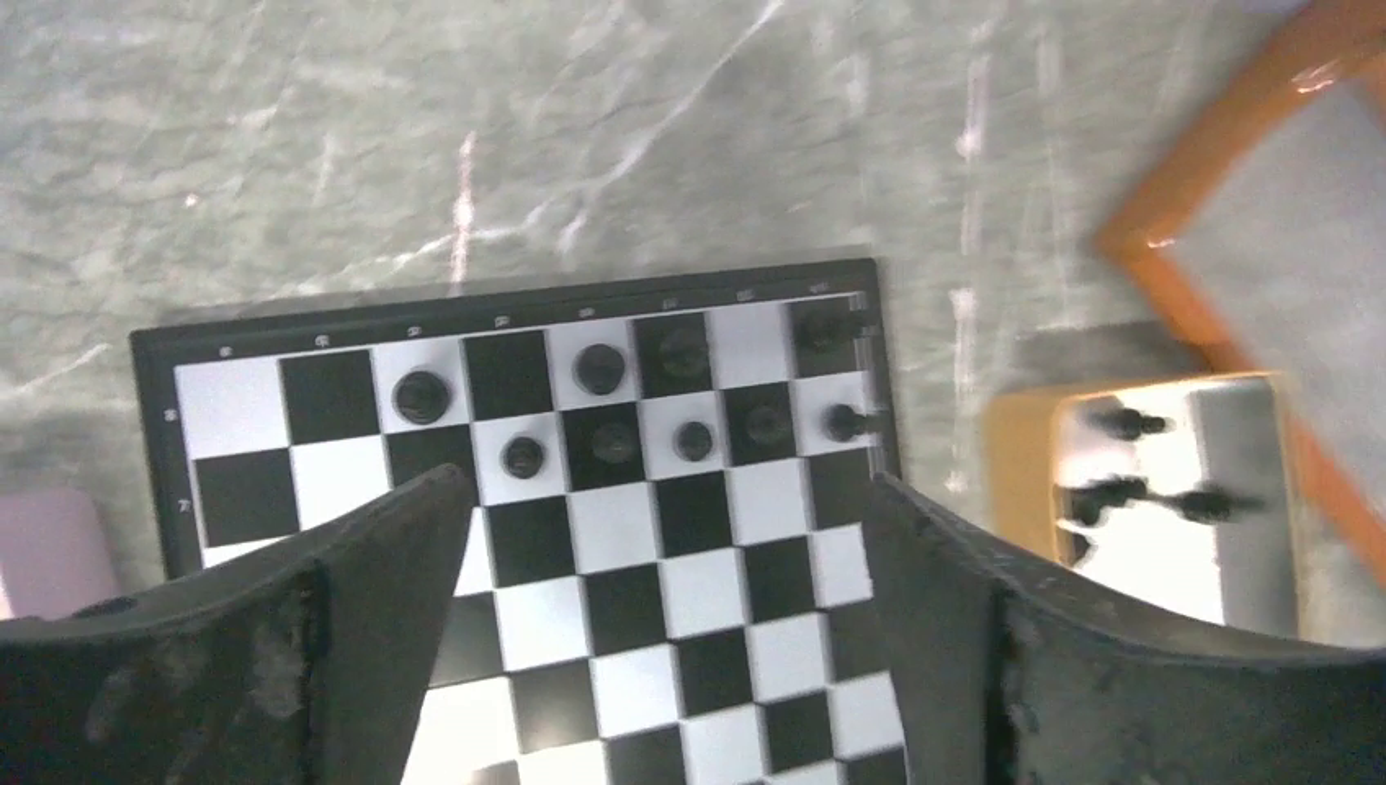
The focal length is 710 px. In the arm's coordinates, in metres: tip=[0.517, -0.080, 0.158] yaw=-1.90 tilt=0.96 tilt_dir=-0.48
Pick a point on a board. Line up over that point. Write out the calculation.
Board: pixel (661, 409)
Spot straight below the gripper: (607, 458)
Gap right in the picture ≈ 0.021 m
Gap up in the picture ≈ 0.019 m
Picture right, in the arm's axes = (cos(yaw), sin(yaw)) = (cos(-1.90), sin(-1.90)) = (-0.323, -0.946)
Picture up, in the arm's axes = (-sin(yaw), cos(yaw)) = (0.946, -0.323)
Move = gap right × picture right + gap up × picture up = 0.021 × (-0.323, -0.946) + 0.019 × (0.946, -0.323) = (0.011, -0.026) m
Goal = tip + move = (0.517, -0.080) + (0.011, -0.026) = (0.528, -0.106) m
Length of the move = √(0.011² + (-0.026)²) = 0.028 m
Lined up to begin with (within 0.02 m)? 0.028 ≥ 0.02, so no
